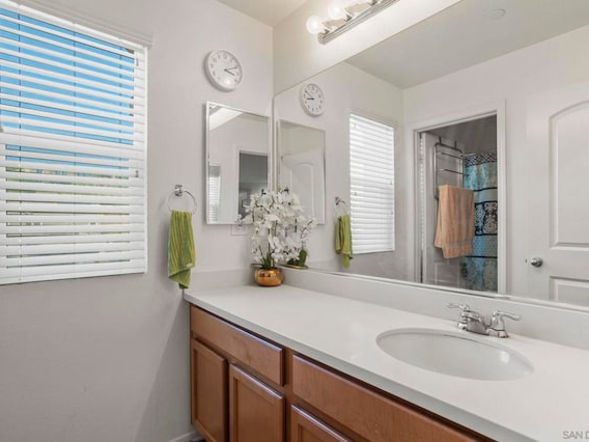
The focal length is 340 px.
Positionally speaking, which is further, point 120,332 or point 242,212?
point 242,212

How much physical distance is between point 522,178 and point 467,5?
69cm

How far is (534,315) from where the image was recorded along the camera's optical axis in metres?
1.06

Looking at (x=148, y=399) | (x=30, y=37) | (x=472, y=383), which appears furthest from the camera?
(x=148, y=399)

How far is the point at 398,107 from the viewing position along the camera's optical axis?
1.50m

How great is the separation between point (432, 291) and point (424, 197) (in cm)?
38

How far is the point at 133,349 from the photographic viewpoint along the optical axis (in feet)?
5.61

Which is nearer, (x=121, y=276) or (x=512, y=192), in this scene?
(x=512, y=192)

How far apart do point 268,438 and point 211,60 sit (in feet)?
6.09

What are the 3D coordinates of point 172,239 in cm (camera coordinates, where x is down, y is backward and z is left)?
(9, -173, 60)

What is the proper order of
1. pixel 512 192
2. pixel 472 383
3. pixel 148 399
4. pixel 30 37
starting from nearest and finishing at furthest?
pixel 472 383
pixel 512 192
pixel 30 37
pixel 148 399

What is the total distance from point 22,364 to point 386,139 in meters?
1.82

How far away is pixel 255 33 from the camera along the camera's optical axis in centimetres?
215

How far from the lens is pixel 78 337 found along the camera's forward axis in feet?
5.17

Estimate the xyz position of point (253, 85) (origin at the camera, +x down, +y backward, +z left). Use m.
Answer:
(-0.84, -2.13, 0.25)

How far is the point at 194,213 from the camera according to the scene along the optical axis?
1.90 meters

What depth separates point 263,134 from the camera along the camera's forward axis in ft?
7.13

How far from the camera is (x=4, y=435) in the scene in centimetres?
143

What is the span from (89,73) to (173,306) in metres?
1.19

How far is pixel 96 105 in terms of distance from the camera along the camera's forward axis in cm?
163

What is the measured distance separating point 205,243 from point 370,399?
1.32 m

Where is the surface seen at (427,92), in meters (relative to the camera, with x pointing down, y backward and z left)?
(-0.53, -1.39, -0.55)

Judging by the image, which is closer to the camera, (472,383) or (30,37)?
(472,383)
